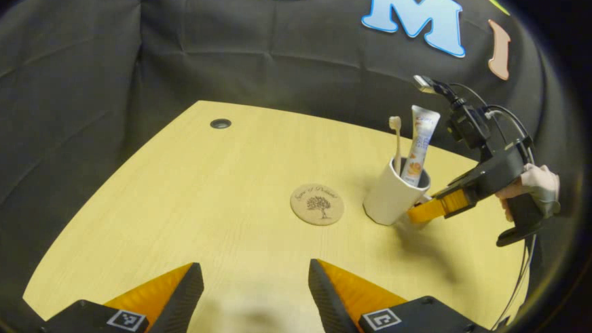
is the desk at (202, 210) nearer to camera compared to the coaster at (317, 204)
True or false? True.
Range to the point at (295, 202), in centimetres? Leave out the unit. 33.0
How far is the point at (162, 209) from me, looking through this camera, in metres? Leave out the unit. 0.270
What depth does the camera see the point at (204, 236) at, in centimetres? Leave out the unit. 25.3
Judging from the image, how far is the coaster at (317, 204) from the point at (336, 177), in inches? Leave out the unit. 3.9
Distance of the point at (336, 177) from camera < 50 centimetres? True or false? True.
